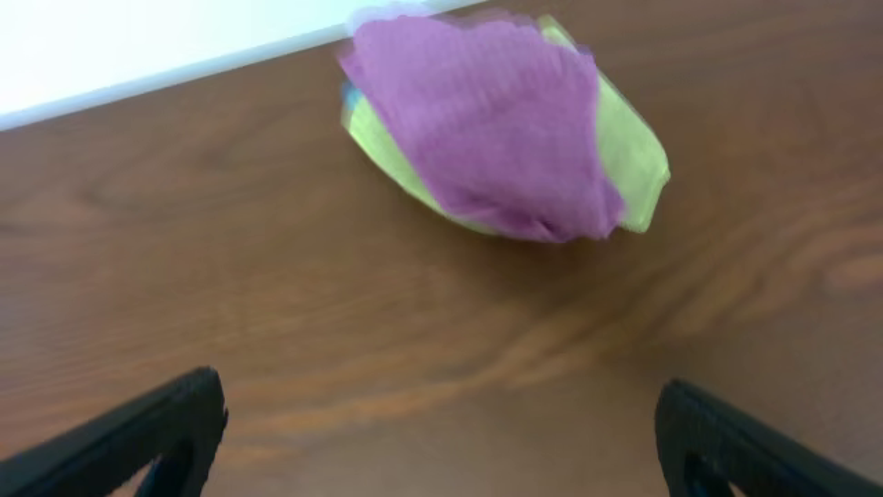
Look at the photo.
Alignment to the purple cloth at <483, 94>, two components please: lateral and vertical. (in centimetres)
2.9 right, then 4.0 up
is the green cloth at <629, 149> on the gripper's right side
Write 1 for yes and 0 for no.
1
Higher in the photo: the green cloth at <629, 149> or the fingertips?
the green cloth at <629, 149>
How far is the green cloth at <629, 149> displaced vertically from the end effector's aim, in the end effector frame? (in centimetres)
0.4 up
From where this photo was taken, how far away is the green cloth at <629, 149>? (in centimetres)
31.0
